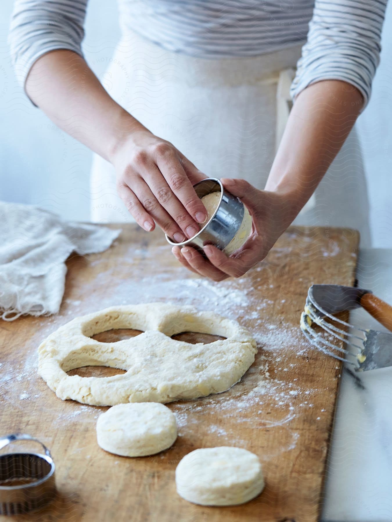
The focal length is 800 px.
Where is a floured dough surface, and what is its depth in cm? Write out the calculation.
Position in the image: (146, 356)
Edges: (38, 360), (256, 349)
Span in pixels = sqrt((256 - 38)^2 + (360 - 349)^2) = 218 px
Real span: about 20.7 cm
Distance from the camera = focal length * real span / span in pixels = 800 * 20.7 / 218 = 76.0 cm
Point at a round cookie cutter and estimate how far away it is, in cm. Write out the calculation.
Position in the image: (218, 219)
Edges: (201, 250), (227, 191)
Span in pixels = sqrt((227 - 201)^2 + (250 - 191)^2) = 64 px
Real span: about 5.8 cm
Distance from the camera = focal length * real span / span in pixels = 800 * 5.8 / 64 = 72.5 cm
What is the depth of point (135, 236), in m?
1.055
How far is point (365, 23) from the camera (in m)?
0.838
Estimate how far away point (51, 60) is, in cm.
86.3
